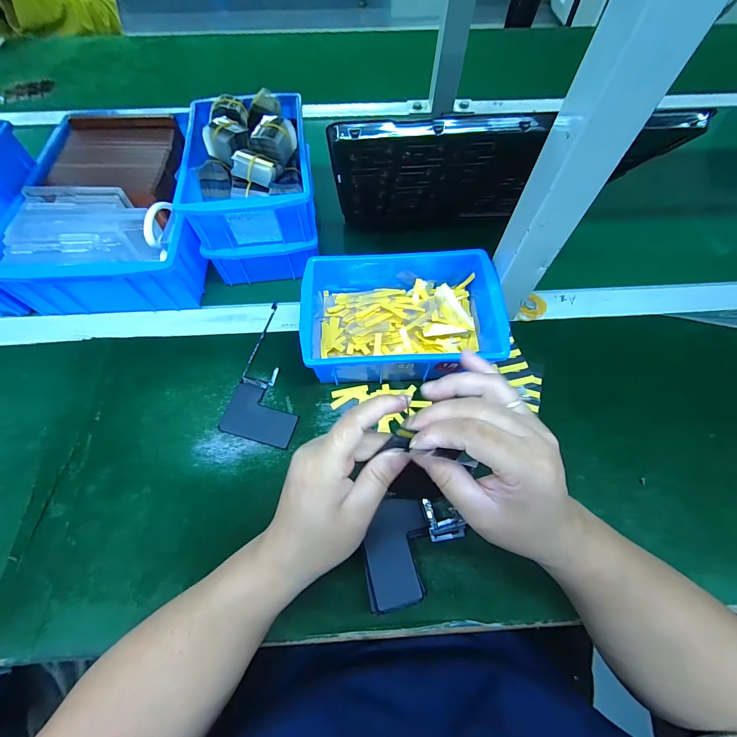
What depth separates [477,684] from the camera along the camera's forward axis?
22.0 cm

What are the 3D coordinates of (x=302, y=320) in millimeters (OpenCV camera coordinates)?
(-65, -48, 340)

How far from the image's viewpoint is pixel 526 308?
41.7cm

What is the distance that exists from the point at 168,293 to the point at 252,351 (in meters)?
0.120

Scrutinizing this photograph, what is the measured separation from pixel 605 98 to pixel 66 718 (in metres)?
0.502

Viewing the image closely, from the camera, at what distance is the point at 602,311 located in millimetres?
423

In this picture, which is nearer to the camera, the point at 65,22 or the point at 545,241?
the point at 545,241

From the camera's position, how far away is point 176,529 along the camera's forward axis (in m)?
0.313

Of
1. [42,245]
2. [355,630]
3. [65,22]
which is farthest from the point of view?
[65,22]

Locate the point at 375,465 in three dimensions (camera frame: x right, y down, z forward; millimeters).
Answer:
(5, 63, 222)

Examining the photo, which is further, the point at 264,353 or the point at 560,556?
the point at 264,353

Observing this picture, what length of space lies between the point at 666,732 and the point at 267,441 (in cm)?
38.7

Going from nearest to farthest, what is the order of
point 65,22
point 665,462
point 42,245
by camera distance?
point 665,462 < point 42,245 < point 65,22

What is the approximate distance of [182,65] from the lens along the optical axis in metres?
0.711

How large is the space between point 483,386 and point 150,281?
36.6 centimetres

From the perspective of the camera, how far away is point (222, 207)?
34.2cm

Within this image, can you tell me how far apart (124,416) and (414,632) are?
1.137ft

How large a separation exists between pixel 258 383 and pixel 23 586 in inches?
10.09

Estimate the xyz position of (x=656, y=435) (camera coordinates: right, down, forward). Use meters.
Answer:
(0.288, 0.067, 0.341)

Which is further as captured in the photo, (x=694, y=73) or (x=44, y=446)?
(x=694, y=73)

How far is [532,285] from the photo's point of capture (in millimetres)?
362

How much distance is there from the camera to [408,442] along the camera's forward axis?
0.711ft

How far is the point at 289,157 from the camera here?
0.382 metres
